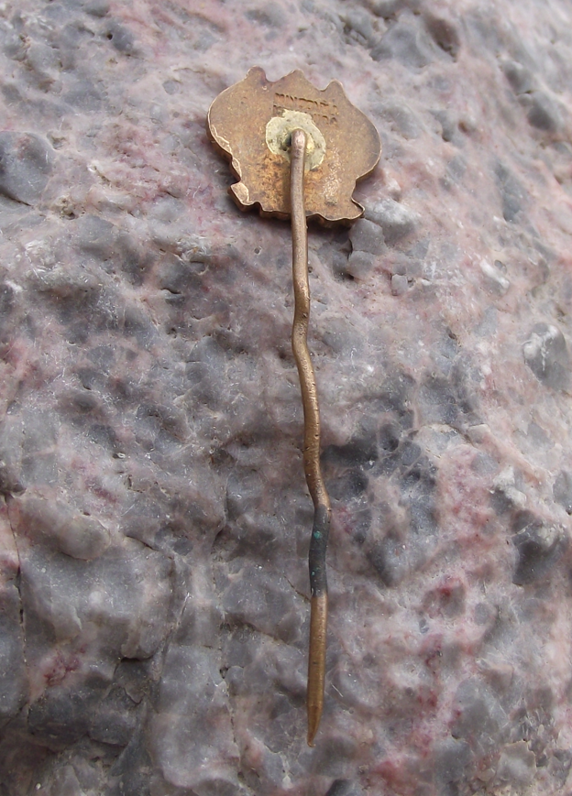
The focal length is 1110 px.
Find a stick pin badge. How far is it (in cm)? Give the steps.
Location: (299, 186)
Edges: (290, 76), (313, 745)
Size in the image = √((313 − 290)² + (745 − 76)²) = 669 px
Physical size ≈ 6.0 cm
Distance from the camera = focal length × physical size / size in the image = 1110 × 6.0 / 669 = 10.0 cm
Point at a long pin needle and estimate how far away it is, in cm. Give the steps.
Location: (308, 441)
Edges: (299, 130), (313, 744)
Size in the image = √((313 − 299)² + (744 − 130)²) = 614 px
Physical size ≈ 4.9 cm
Distance from the camera = focal length × physical size / size in the image = 1110 × 4.9 / 614 = 8.9 cm
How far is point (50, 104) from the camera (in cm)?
9.9
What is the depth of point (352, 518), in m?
0.092
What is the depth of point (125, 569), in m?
0.086
